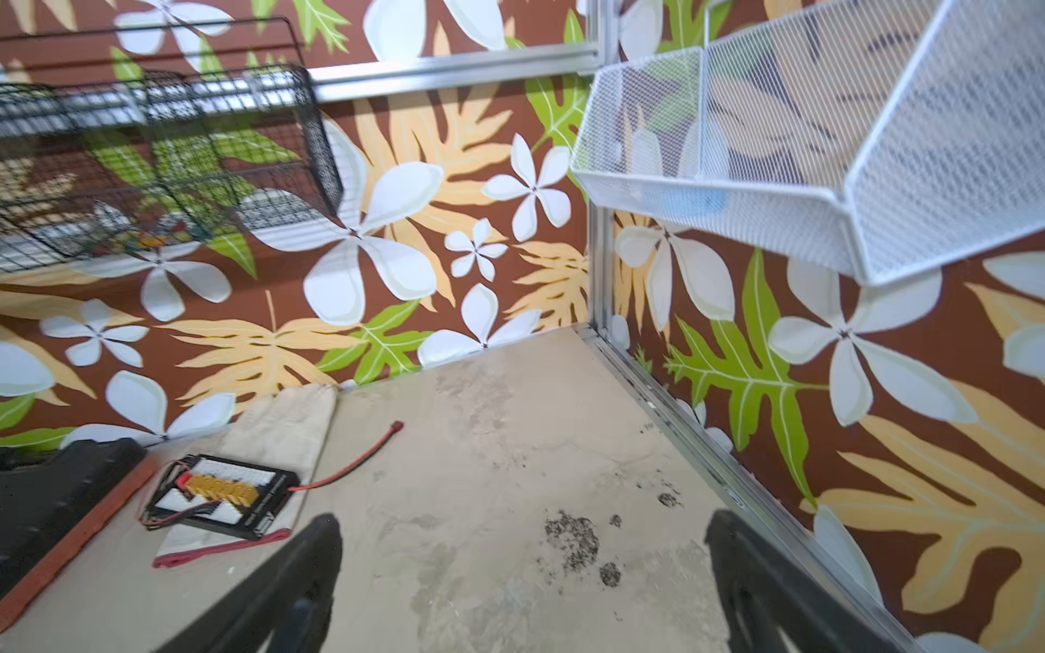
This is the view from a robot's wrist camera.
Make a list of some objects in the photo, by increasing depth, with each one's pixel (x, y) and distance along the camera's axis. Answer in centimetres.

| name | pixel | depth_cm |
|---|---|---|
| black battery pack | [243, 499] | 39.4 |
| beige cloth | [287, 430] | 49.7 |

